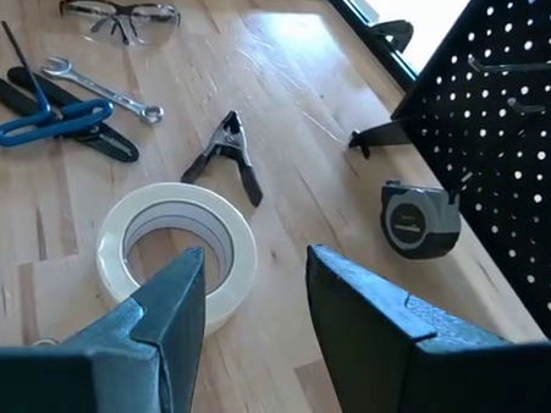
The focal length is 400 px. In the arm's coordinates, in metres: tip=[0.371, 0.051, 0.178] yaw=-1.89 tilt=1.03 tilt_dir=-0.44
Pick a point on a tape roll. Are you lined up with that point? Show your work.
Tape roll: at (175, 232)
Spot straight below the gripper: (180, 398)
Error right in the picture ~ -0.013 m
Error up in the picture ~ 0.125 m
Picture right, in the arm's axes = (cos(yaw), sin(yaw)) = (cos(-1.89), sin(-1.89)) = (-0.314, -0.949)
Picture up, in the arm's axes = (-sin(yaw), cos(yaw)) = (0.949, -0.314)
Move = error right * picture right + error up * picture up = -0.013 * (-0.314, -0.949) + 0.125 * (0.949, -0.314) = (0.123, -0.027) m
Goal = tip + move = (0.371, 0.051) + (0.123, -0.027) = (0.494, 0.024) m
Length of the move = sqrt(0.123**2 + (-0.027)**2) = 0.126 m
Lined up (within 0.02 m)? 0.126 >= 0.02, so no
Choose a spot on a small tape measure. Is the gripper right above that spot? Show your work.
Small tape measure: at (420, 219)
Spot straight below the gripper: (180, 398)
Error right in the picture ~ 0.175 m
Error up in the picture ~ 0.124 m
Picture right, in the arm's axes = (cos(yaw), sin(yaw)) = (cos(-1.89), sin(-1.89)) = (-0.314, -0.949)
Picture up, in the arm's axes = (-sin(yaw), cos(yaw)) = (0.949, -0.314)
Move = error right * picture right + error up * picture up = 0.175 * (-0.314, -0.949) + 0.124 * (0.949, -0.314) = (0.063, -0.205) m
Goal = tip + move = (0.371, 0.051) + (0.063, -0.205) = (0.434, -0.154) m
Length of the move = sqrt(0.063**2 + (-0.205)**2) = 0.214 m
Lined up (within 0.02 m)? 0.214 >= 0.02, so no
